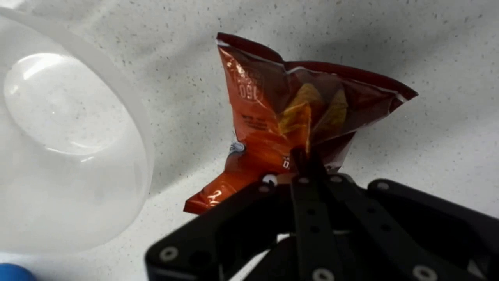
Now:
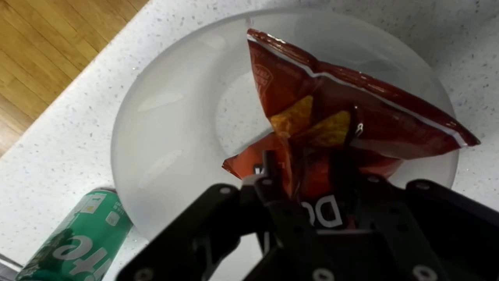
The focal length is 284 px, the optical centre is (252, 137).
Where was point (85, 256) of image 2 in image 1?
out of view
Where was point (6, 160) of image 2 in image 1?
out of view
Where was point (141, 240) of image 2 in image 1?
out of view
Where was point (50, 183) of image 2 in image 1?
out of view
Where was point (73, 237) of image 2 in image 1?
out of view
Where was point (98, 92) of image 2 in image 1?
out of view
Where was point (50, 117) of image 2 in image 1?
out of view
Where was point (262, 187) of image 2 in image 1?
on the gripper
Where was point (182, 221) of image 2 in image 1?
on the gripper
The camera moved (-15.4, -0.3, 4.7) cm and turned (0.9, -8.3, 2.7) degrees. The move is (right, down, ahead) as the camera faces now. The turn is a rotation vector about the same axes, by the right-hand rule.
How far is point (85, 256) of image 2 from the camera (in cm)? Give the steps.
Match in image 1: out of view, so can't triangulate
Estimated depth ≈ 22.9 cm
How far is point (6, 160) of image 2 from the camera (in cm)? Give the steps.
Match in image 1: out of view, so can't triangulate
Estimated depth ≈ 28.1 cm
